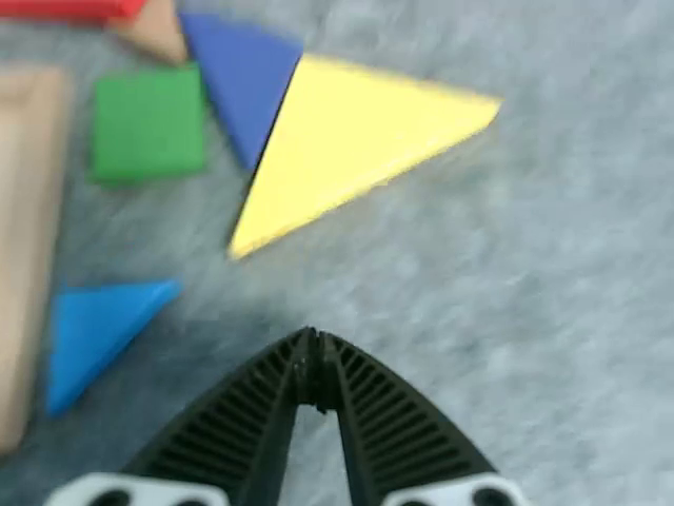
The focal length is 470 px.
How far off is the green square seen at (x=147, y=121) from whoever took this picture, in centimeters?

15.7

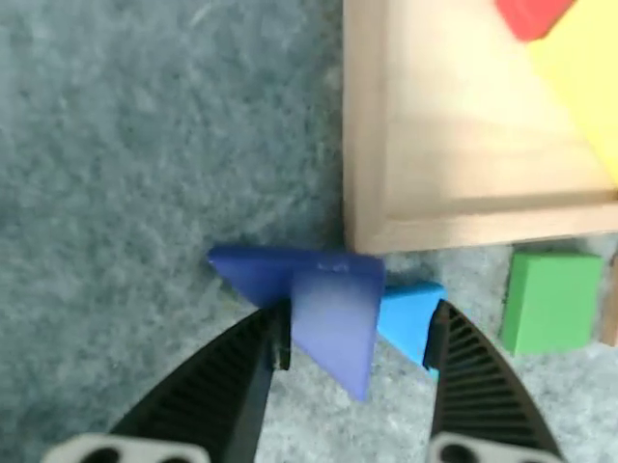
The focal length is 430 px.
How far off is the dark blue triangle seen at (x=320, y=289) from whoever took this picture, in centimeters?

11.8

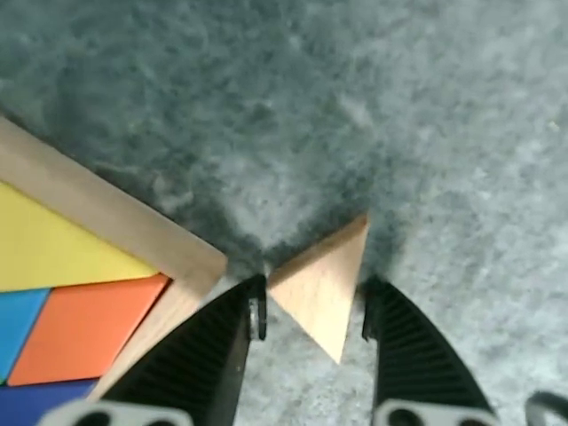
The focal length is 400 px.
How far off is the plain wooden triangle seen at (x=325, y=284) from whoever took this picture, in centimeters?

11.1

